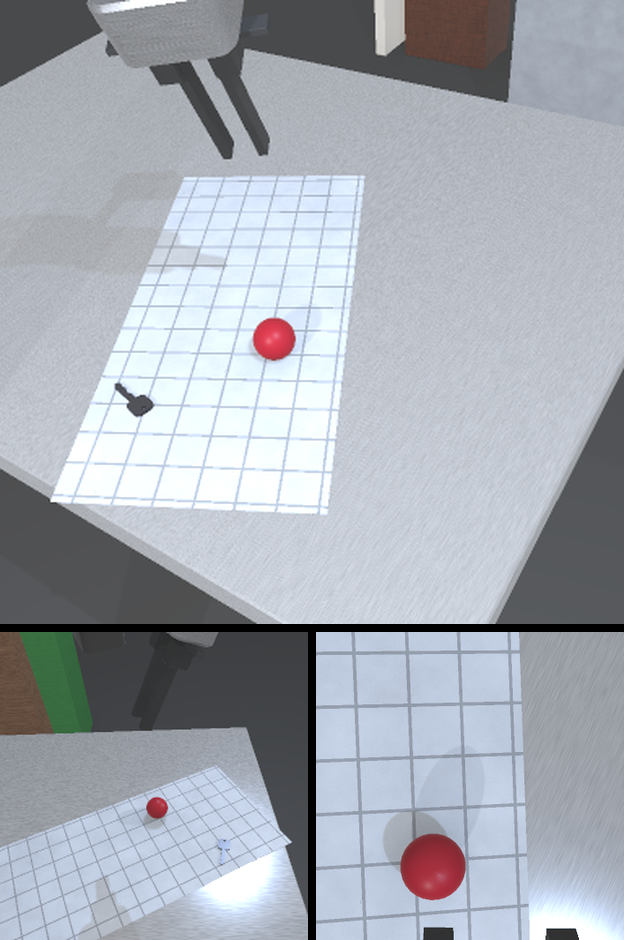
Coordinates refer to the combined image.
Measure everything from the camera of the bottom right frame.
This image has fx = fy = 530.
depth from camera for the ball located at (433, 867)
Give it in inches. Reply in plain English.
The estimated depth of the ball located at (433, 867) from the camera is 11.9 inches.
From where this photo was taken, how far away is the surface at (613, 795), in inches? Reply in plain English.
Seen from the camera, the surface at (613, 795) lies at a depth of 14.3 inches.
Find out if the surface at (598, 809) is farther than 7 inches from the camera
Yes
How far is the surface at (575, 831) from where the picture was taken, in inches? Reply in plain English.
The estimated depth of the surface at (575, 831) from the camera is 14.1 inches.
Range to the surface at (433, 705), in inches? Reply in plain English.
From the viewpoint of this photo, the surface at (433, 705) is 13.3 inches away.
What is the depth value of the surface at (361, 739), in inches? Reply in plain English.
The range from the camera to the surface at (361, 739) is 13.1 inches.
what is distance of the surface at (557, 898) to the camera
Give it in inches. Reply in plain English.
The surface at (557, 898) lies at roughly 14.1 inches from the camera.
